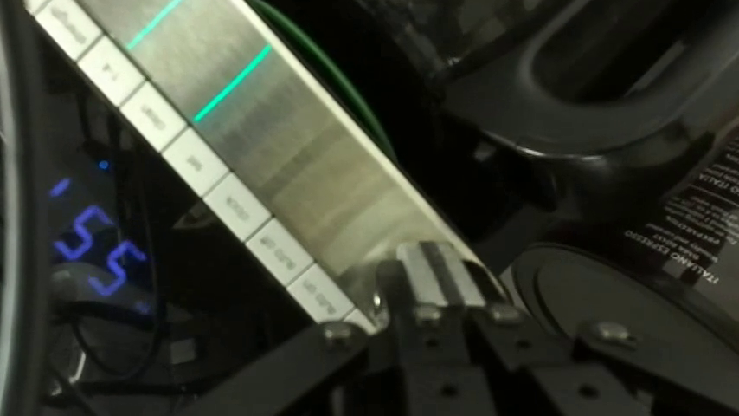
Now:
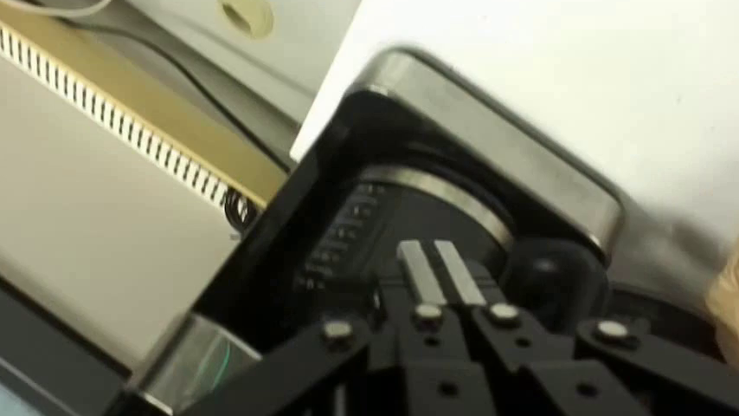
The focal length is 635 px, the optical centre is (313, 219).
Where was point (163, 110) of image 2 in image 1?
out of view
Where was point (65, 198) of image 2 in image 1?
out of view
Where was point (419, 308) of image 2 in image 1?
on the gripper
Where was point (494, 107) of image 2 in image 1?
out of view
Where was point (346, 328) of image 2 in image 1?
on the gripper
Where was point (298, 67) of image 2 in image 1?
out of view
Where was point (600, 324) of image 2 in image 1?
on the gripper
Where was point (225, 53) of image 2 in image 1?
out of view
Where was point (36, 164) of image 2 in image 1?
out of view
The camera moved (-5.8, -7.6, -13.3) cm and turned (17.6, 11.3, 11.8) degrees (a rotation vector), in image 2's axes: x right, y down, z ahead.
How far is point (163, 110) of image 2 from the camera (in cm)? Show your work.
In image 1: out of view, so can't triangulate
Depth ≈ 70.2 cm
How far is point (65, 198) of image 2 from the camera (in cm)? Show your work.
In image 1: out of view, so can't triangulate
Depth ≈ 68.2 cm
